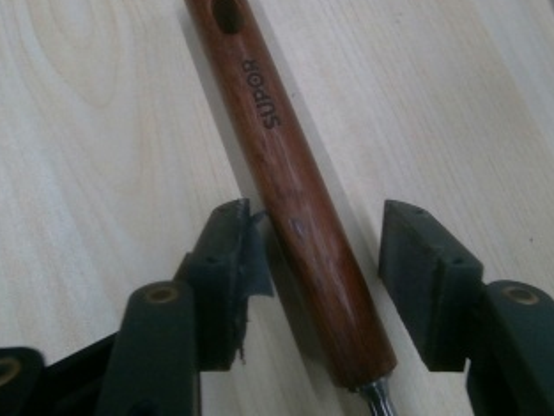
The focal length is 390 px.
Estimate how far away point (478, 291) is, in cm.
6.8
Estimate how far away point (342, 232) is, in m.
0.100
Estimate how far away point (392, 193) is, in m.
0.118
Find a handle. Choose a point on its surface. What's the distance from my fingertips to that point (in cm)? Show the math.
Where the fingertips would meet: pixel (311, 225), depth ≈ 11.2 cm
Handle: pixel (287, 177), depth ≈ 10.1 cm
Forward = object depth − fingertip depth = 10.1 − 11.2 = -1.1 cm
Right of the fingertips ≈ -0.7 cm
Down from the fingertips ≈ -1.3 cm
Straight-line distance = √(forward² + right² + down²) = √((-1.1)² + (-0.7)² + (-1.3)²) = 1.8 cm
